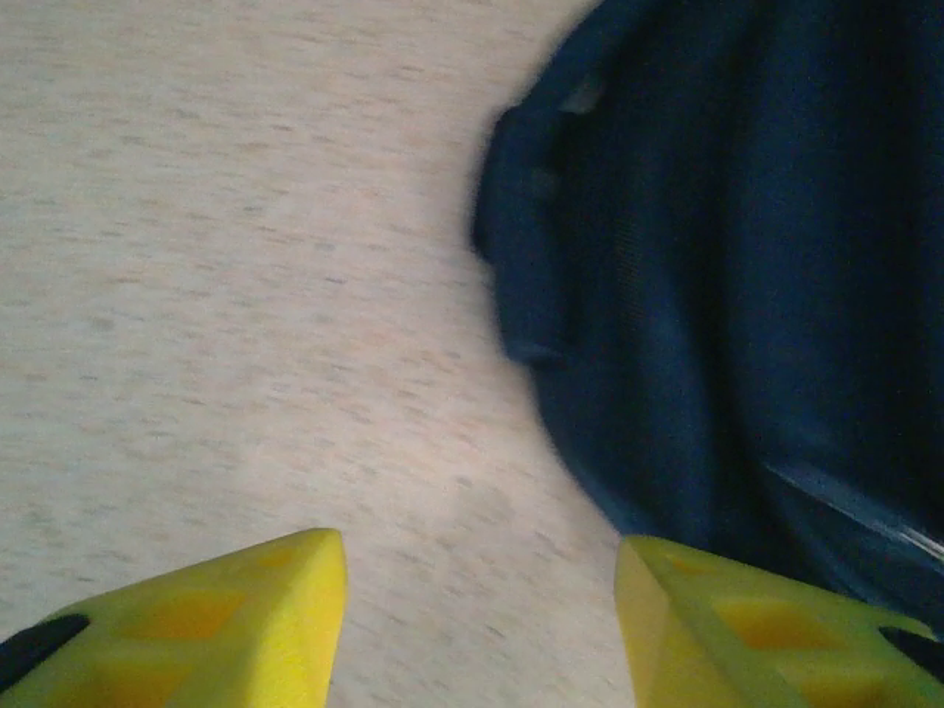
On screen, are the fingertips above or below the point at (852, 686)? above
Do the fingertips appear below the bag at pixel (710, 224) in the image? yes
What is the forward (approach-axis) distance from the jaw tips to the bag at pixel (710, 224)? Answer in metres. 0.101
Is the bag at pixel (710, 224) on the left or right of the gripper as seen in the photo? right
